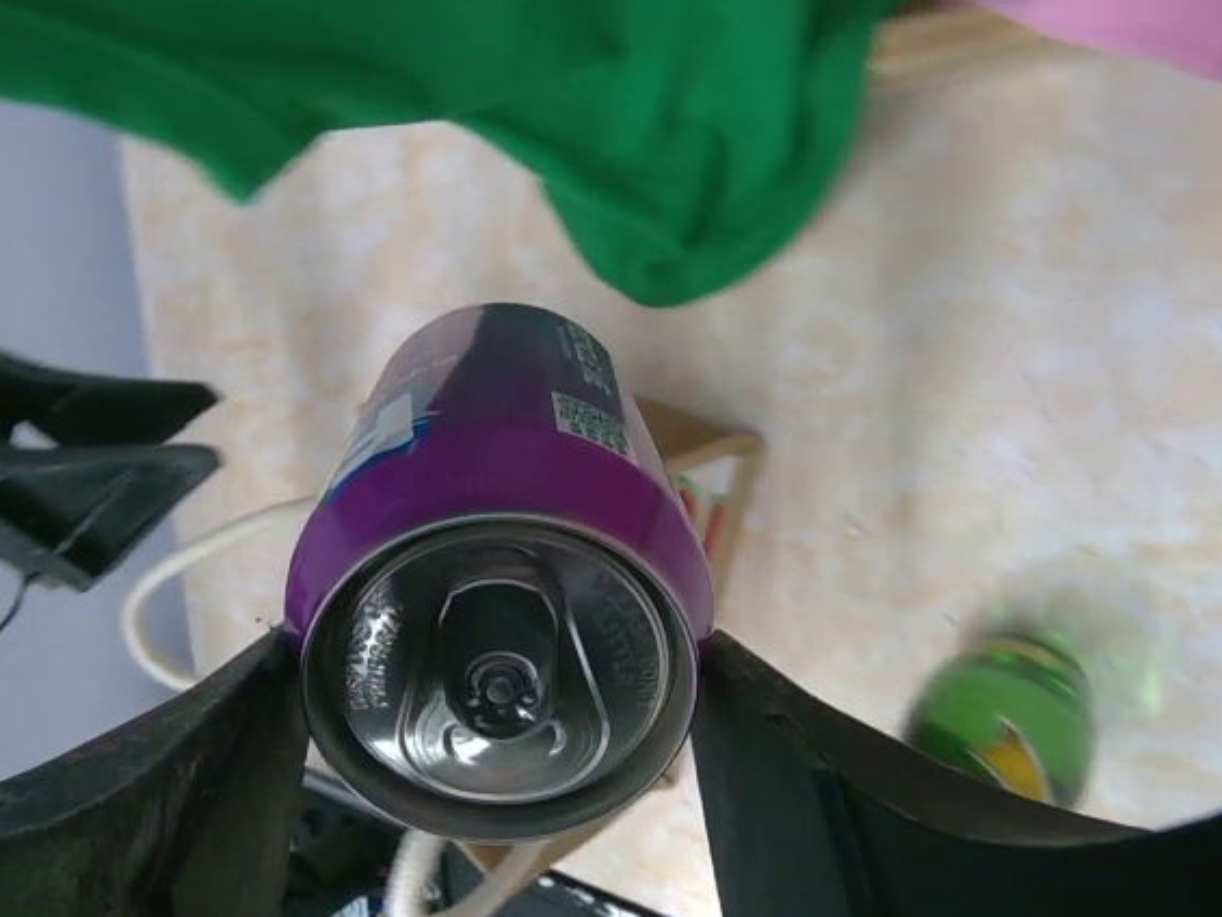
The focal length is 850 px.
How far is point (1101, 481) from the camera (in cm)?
35.1
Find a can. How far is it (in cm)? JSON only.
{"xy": [500, 602], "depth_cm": 11.1}
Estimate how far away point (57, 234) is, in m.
0.78
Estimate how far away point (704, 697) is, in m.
0.13
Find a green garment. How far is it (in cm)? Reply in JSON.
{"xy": [684, 117], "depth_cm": 37.4}
